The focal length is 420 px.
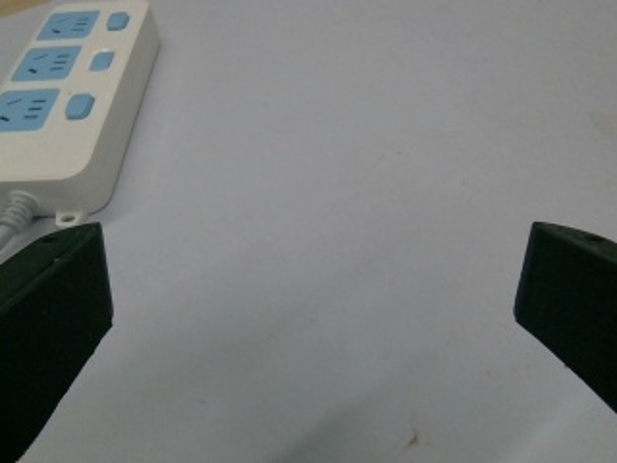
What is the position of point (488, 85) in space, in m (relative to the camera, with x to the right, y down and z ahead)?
(0.108, -0.087, 0.257)

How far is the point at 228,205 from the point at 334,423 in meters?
0.111

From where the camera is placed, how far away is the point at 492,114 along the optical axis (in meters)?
0.242

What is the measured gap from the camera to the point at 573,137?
231 millimetres

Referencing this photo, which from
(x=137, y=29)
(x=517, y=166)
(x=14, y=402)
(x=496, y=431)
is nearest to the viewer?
(x=14, y=402)

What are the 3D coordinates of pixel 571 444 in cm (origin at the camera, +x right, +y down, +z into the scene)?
(8.9, 7.3, 14.7)

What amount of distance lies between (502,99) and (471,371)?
165mm

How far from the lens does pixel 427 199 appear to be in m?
0.208

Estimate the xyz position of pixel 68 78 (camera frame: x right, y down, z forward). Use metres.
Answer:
(-0.134, -0.085, 0.224)

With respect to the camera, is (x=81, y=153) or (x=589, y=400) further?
(x=81, y=153)

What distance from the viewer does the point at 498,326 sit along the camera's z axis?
0.171 metres

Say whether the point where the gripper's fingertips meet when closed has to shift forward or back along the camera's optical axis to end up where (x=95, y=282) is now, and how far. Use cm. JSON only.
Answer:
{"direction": "back", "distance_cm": 3.3}

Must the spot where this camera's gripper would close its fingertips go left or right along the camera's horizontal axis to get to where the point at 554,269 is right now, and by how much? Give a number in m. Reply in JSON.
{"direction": "right", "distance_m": 0.046}

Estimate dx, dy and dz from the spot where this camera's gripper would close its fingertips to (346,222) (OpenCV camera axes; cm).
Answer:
(1.5, -1.2, 8.7)

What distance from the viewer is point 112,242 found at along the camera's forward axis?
7.71 inches

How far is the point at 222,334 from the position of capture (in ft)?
0.556

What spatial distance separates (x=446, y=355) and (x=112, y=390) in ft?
0.426

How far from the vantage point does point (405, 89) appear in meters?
0.257

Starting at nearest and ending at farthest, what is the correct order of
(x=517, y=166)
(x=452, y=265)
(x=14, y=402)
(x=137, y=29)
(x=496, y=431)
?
(x=14, y=402) → (x=496, y=431) → (x=452, y=265) → (x=517, y=166) → (x=137, y=29)

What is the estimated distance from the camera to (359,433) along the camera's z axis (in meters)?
0.149

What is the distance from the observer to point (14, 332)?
0.196 feet

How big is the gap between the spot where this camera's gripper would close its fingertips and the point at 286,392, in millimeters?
69

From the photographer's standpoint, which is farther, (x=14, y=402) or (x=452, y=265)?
(x=452, y=265)

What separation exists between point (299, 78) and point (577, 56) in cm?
17.5

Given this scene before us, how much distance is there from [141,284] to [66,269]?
11.7cm

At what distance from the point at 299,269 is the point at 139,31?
0.607 feet
